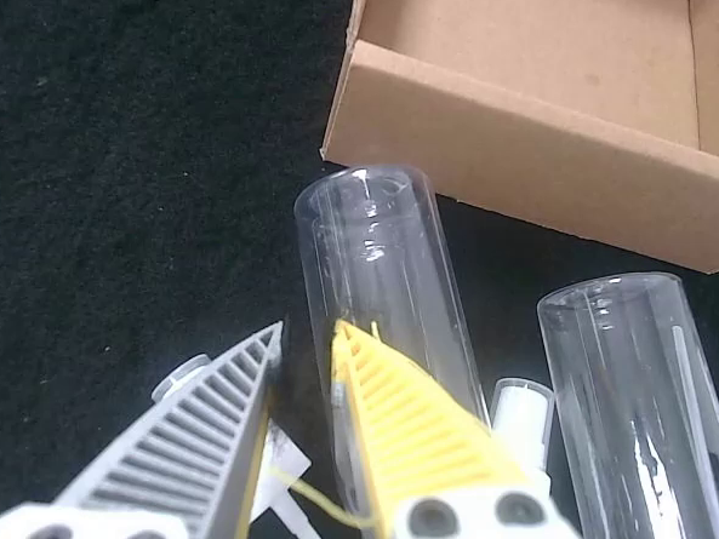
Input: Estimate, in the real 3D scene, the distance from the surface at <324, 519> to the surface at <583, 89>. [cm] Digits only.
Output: 19.4
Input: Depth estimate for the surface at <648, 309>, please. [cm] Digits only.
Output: 15.9
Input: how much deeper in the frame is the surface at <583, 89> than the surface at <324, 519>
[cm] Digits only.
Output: 7.9
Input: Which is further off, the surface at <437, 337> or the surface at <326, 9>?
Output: surface at <326, 9>
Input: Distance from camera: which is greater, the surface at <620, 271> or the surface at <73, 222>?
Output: surface at <620, 271>
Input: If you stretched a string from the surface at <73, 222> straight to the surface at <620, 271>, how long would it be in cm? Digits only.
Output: 18.9
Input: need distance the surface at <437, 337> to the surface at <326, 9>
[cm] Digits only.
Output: 15.5
